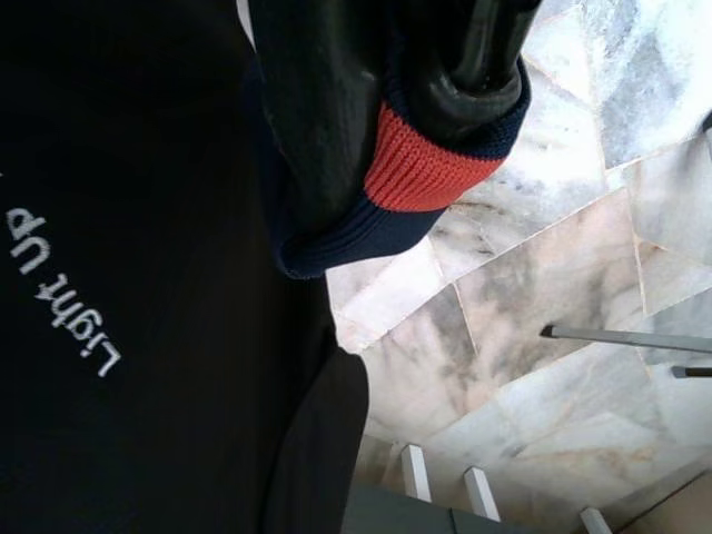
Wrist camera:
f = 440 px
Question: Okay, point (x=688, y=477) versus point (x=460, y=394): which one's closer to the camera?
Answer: point (x=460, y=394)

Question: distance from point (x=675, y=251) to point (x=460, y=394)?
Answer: 20.3 in

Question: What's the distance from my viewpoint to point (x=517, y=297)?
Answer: 34.8 in

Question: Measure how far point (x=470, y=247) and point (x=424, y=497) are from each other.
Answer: 21.8 in

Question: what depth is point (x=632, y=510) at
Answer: 49.7 in

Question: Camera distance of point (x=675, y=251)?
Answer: 33.4 in

